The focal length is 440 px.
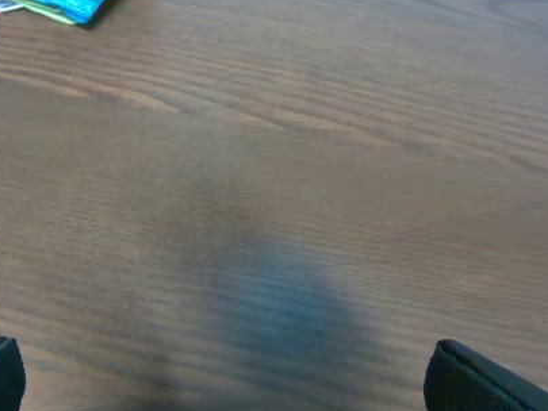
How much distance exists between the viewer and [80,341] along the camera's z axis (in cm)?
19.2

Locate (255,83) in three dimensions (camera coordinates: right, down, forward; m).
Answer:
(-0.015, -0.092, 0.333)

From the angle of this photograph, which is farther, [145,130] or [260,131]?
[260,131]

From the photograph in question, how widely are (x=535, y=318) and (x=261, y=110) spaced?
0.681ft

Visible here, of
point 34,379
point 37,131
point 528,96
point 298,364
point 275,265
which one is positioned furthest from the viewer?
point 528,96

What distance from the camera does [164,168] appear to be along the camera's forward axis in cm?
26.5

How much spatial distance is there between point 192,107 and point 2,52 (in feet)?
0.485

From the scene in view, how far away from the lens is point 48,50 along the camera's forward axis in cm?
30.8

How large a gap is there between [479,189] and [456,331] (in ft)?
0.367

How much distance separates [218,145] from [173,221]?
67 millimetres

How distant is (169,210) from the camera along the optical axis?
24.7cm

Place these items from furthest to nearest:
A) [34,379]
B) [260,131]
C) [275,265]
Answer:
1. [260,131]
2. [275,265]
3. [34,379]

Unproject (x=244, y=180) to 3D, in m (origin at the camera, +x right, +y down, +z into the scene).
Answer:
(-0.019, -0.015, 0.272)

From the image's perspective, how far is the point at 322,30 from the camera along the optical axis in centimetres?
39.7

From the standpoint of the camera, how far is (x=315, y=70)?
0.358 meters

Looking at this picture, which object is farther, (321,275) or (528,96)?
(528,96)

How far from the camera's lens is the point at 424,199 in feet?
0.966

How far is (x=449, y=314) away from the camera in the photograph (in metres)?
0.245

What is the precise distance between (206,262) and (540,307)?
0.187m

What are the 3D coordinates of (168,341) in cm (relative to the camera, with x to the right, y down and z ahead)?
(-5.0, 6.4, 20.2)

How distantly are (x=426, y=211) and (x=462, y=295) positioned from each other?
0.188 feet

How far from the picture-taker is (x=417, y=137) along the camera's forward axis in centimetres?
33.2

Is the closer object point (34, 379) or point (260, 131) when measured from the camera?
point (34, 379)
